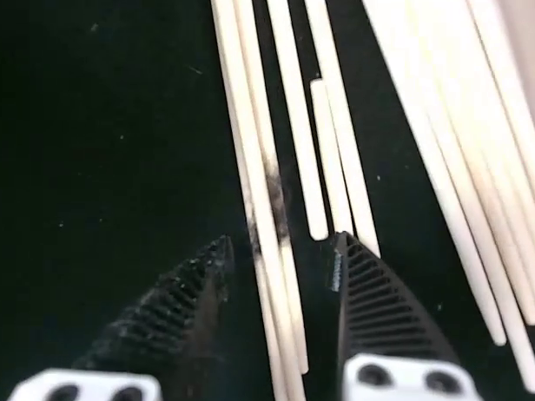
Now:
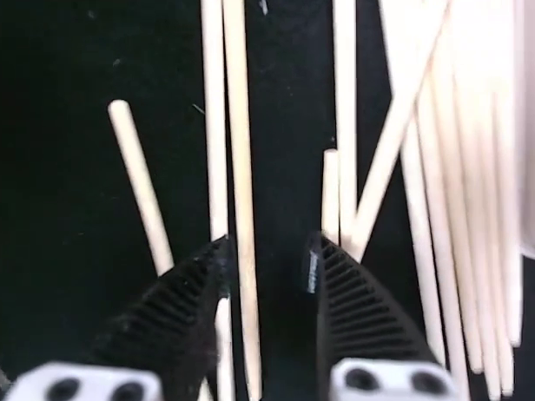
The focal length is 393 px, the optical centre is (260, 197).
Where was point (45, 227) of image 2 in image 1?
[41, 210]
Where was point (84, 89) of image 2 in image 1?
[73, 56]
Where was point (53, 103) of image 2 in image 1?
[44, 74]
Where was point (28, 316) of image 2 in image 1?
[27, 320]
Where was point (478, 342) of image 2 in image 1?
[525, 281]
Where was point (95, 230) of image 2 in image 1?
[94, 206]
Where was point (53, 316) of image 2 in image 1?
[54, 317]
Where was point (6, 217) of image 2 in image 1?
[1, 204]
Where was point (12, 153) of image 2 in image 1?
[5, 132]
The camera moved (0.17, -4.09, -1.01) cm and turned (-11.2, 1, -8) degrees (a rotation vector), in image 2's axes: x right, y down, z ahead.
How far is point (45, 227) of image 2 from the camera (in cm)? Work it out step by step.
Same point in image 1: (41, 210)
Lens distortion: small
Corrected for the turn = (41, 210) rotated by (11.2, -1, 8) degrees = (33, 100)
Disparity in y = 100 - 227 = -127 px
Pixels from centre = 100 - 197 = -97 px
Depth = (focal length * move down - pixels from centre * move ahead) / disparity = (393 * (-4.09) - (-97) * (-1.01)) / (-127) = (-1607.37 - 97.97) / (-127) = -1705.34 / (-127) = 13.4 cm
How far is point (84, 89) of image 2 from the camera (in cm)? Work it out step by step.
Same point in image 1: (73, 56)
Lens distortion: small
Corrected for the turn = (73, 56) rotated by (11.2, -1, 8) degrees = (74, -69)
Disparity in y = -69 - 89 = -158 px
Pixels from centre = -69 - 197 = -266 px
Depth = (focal length * move down - pixels from centre * move ahead) / disparity = (393 * (-4.09) - (-266) * (-1.01)) / (-158) = (-1607.37 - 268.66) / (-158) = -1876.03 / (-158) = 11.9 cm
